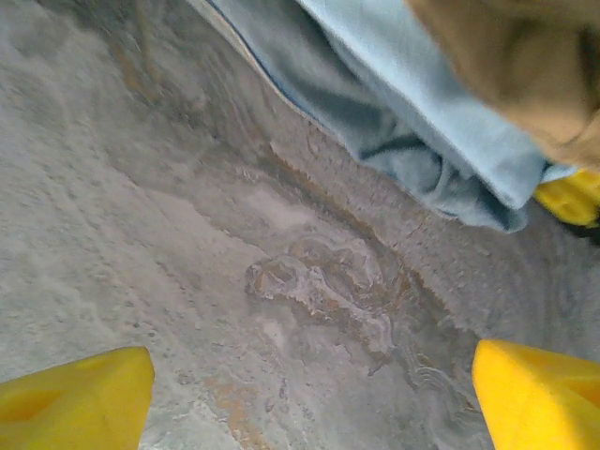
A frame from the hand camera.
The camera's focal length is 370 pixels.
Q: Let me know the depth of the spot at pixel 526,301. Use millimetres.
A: 273 mm
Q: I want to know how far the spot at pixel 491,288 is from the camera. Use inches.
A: 10.1 in
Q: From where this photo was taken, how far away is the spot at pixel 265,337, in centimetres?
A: 19.0 cm
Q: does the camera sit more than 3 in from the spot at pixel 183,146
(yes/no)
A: yes
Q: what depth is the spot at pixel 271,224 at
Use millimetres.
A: 190 mm
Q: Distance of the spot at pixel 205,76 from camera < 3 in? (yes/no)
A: no
